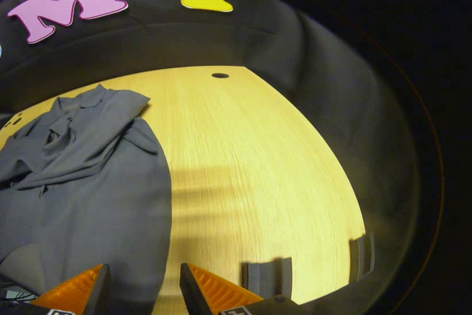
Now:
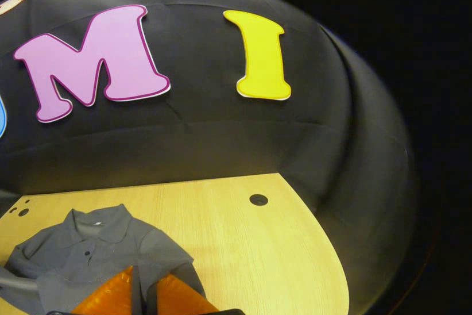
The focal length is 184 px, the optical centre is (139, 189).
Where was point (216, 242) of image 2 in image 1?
[172, 96]
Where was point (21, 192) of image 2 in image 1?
[14, 110]
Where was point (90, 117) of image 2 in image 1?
[69, 32]
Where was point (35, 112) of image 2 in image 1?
[25, 39]
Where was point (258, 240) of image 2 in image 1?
[209, 94]
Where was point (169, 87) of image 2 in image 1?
[127, 5]
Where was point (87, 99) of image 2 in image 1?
[66, 22]
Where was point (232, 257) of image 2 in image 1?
[185, 102]
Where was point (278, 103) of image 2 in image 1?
[223, 13]
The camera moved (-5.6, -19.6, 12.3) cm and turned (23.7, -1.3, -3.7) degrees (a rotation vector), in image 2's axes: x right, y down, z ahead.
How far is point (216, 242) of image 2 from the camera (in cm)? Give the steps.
In image 1: (172, 96)
Lens distortion: too large to triangulate
Depth by eye ≈ 33.9 cm
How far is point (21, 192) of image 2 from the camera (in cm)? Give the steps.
In image 1: (14, 110)
Lens distortion: too large to triangulate
Depth by eye ≈ 72.1 cm
